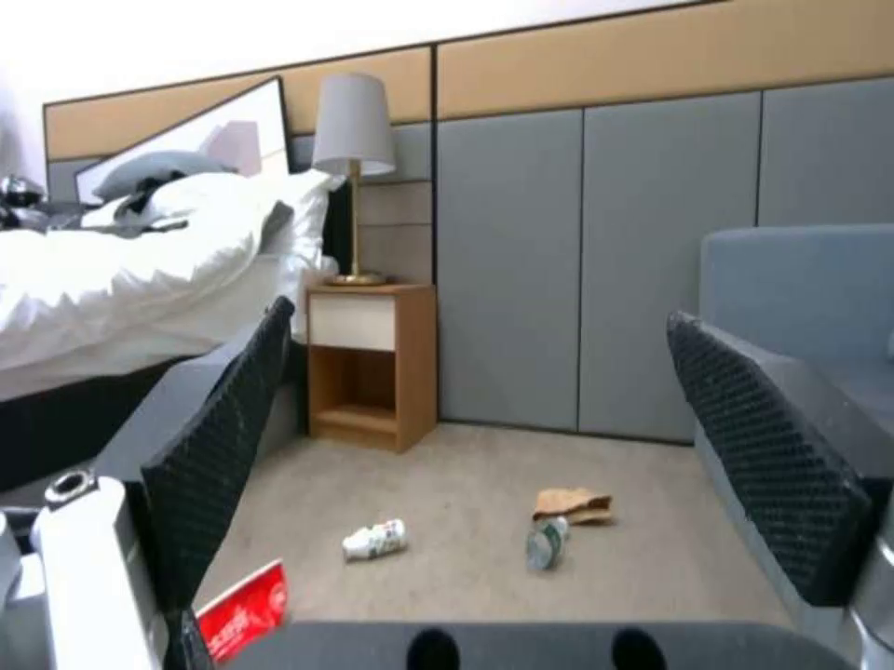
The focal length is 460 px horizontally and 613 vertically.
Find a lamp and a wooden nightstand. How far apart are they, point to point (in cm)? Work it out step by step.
Lamp: pixel (352, 145), depth ≈ 154.8 cm
Wooden nightstand: pixel (371, 336), depth ≈ 152.1 cm
Offset across the image ≈ 49.2 cm
Depth offset = 154.8 - 152.1 = 2.7 cm
Straight-line distance = √(offset across the image² + depth offset²) = √(49.2² + 2.7²) = 49.3 cm
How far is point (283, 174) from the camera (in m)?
1.846
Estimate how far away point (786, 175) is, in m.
1.414
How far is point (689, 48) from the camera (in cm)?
147.3
